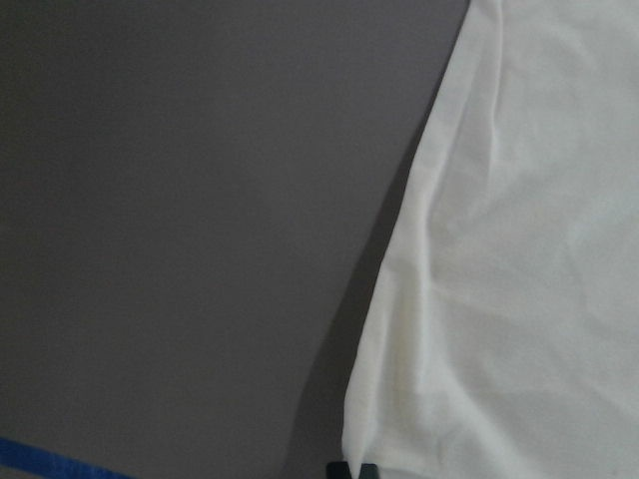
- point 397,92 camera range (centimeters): 16
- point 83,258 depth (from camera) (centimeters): 16
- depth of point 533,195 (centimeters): 16
